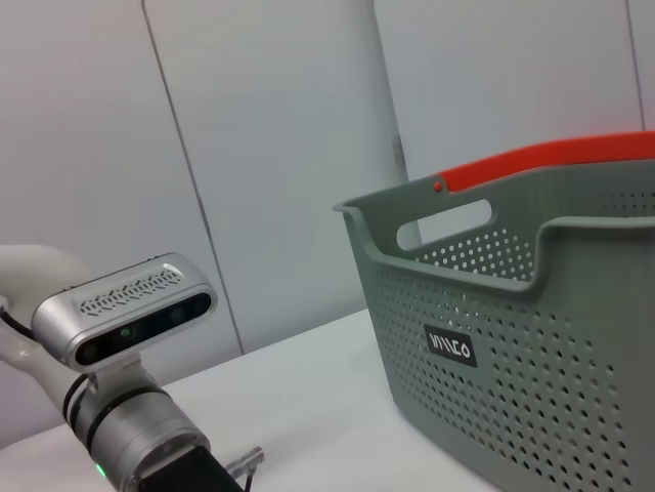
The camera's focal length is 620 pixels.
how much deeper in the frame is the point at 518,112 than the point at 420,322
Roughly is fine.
~0.24 metres
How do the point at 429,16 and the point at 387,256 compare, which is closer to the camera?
the point at 387,256
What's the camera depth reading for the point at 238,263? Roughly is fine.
~0.87 metres
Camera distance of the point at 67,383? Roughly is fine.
~0.44 metres
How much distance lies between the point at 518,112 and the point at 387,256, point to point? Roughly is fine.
~0.32 metres
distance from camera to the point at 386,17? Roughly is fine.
~0.86 metres
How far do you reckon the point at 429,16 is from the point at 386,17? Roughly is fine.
~0.10 metres
